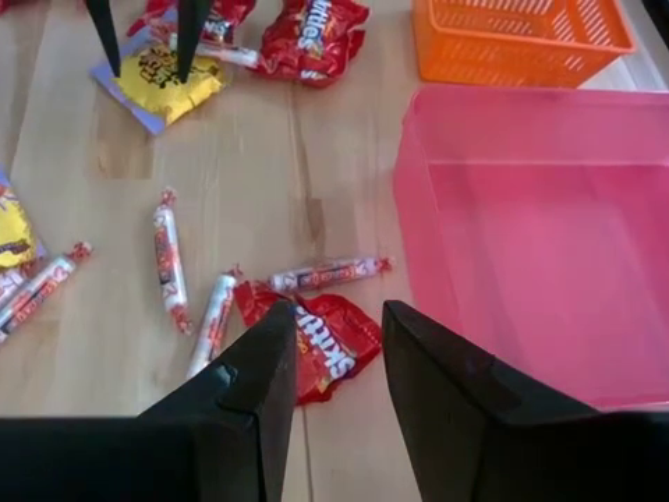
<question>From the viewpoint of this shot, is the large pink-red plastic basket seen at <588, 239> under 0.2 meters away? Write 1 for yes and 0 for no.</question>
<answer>0</answer>
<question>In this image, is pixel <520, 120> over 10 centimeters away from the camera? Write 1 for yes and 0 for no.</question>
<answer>1</answer>
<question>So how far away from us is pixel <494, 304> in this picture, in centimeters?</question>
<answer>Roughly 29.2 centimeters</answer>
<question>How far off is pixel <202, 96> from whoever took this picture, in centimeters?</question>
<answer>Roughly 31.3 centimeters</answer>
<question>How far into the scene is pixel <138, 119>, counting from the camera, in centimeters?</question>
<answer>Roughly 30.1 centimeters</answer>
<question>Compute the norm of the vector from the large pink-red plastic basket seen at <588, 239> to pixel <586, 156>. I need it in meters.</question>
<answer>Roughly 0.071 meters</answer>
